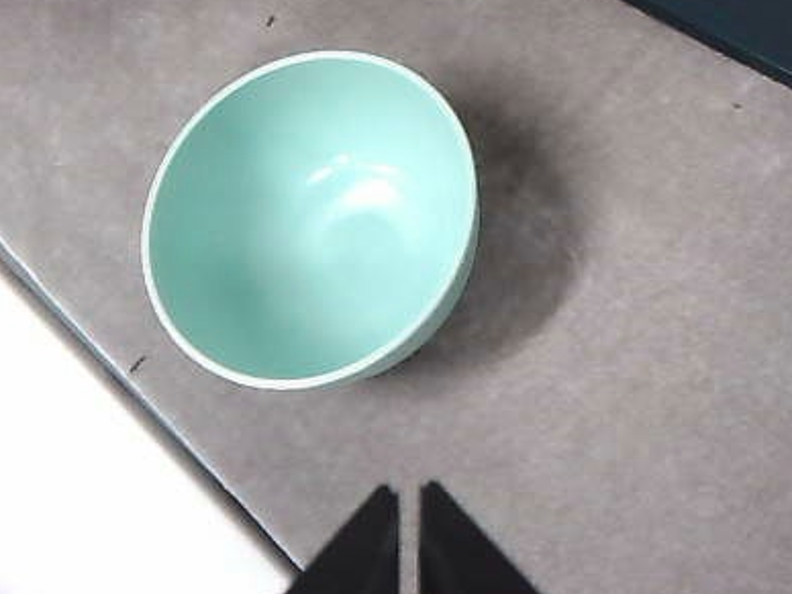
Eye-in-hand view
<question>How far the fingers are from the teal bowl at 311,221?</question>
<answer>around 24.7 cm</answer>
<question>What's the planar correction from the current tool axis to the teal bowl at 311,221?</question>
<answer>3.7 cm to the left and 3.2 cm down</answer>
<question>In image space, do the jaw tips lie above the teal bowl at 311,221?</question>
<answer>no</answer>
